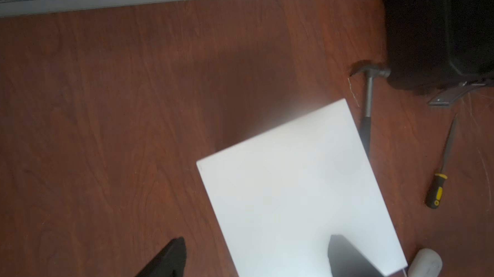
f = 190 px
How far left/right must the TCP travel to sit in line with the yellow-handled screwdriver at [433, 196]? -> For the yellow-handled screwdriver at [433, 196]: 0.317 metres to the right.
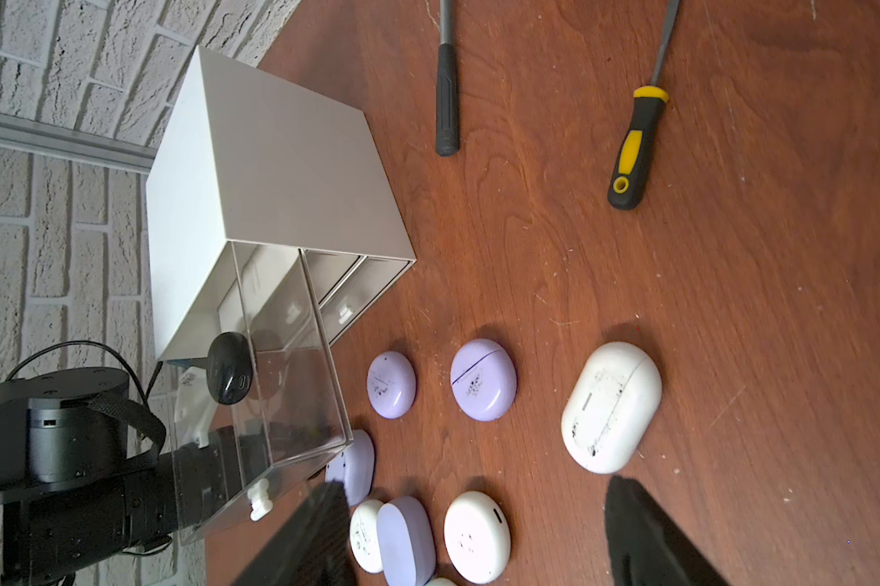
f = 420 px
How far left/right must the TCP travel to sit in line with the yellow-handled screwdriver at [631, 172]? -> For the yellow-handled screwdriver at [631, 172]: 0.078 metres to the right.
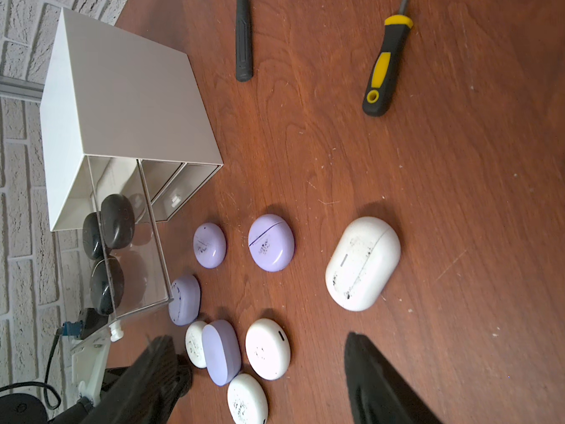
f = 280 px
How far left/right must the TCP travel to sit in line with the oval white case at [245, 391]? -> For the oval white case at [245, 391]: 0.016 metres to the left.
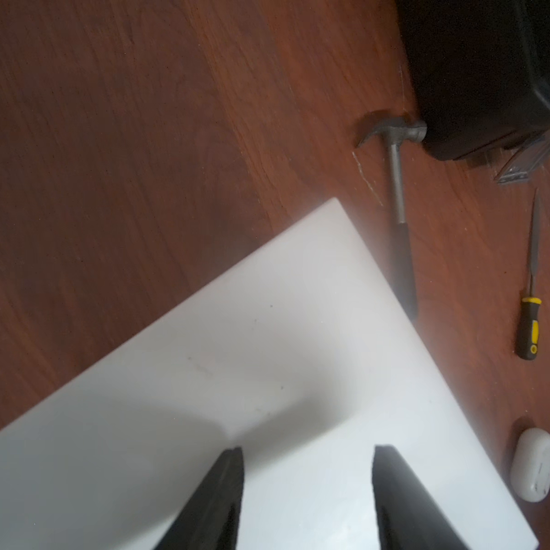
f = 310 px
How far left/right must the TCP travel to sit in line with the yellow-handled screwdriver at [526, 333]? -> For the yellow-handled screwdriver at [526, 333]: 0.223 metres to the right.
